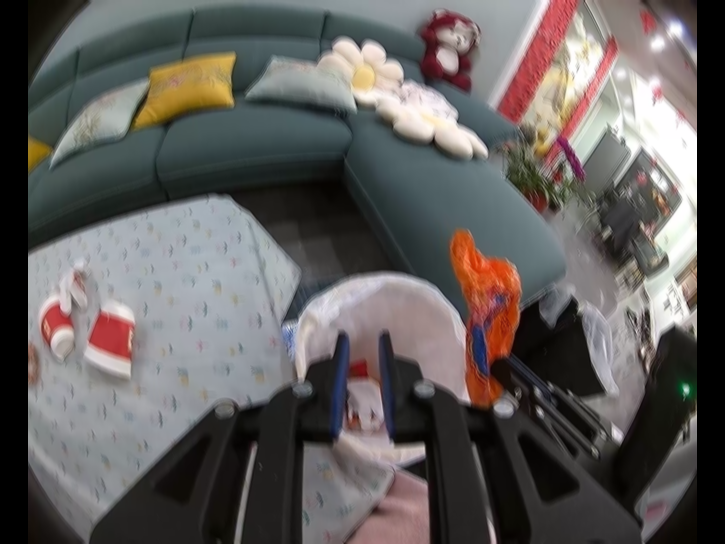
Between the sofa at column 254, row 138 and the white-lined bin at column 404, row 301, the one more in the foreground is the white-lined bin.
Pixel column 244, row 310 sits 12.2 inches from the camera.
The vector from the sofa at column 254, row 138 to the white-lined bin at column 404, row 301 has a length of 27.6 inches.
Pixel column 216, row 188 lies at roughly 29.6 inches from the camera.
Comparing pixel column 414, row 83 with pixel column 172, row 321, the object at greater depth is pixel column 414, row 83.
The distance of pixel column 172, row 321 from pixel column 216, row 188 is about 25.7 inches.
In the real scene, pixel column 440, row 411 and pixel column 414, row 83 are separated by 65.1 inches, point to point.
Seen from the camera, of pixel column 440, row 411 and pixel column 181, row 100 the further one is pixel column 181, row 100.
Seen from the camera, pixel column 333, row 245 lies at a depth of 40.4 inches.
